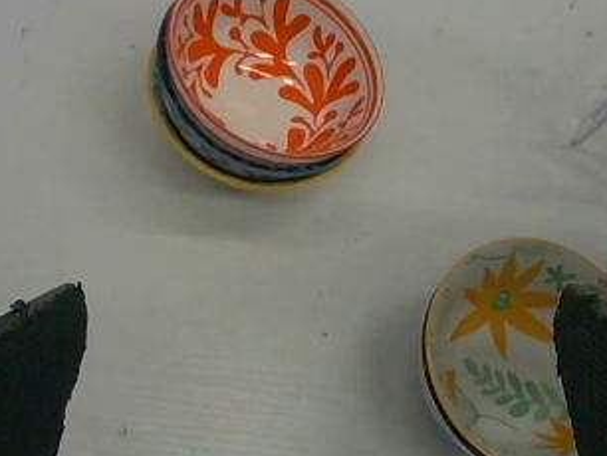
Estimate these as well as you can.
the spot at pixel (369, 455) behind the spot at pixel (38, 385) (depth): 26.8 cm
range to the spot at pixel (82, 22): 46.0 cm
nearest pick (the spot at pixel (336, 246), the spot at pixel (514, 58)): the spot at pixel (336, 246)
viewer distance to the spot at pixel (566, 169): 51.3 cm
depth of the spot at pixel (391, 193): 46.9 cm
